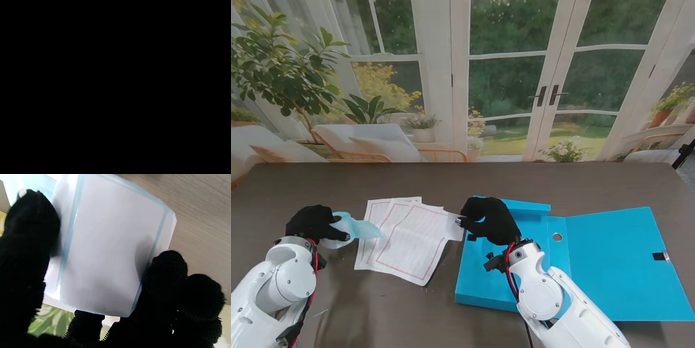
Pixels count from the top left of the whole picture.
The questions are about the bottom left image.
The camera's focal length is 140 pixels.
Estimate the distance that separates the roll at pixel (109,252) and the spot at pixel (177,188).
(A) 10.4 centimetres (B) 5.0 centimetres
(A) 10.4 centimetres
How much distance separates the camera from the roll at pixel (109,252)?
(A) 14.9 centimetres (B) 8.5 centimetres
(B) 8.5 centimetres
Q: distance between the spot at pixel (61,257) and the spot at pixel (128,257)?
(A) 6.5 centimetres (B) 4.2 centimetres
(B) 4.2 centimetres
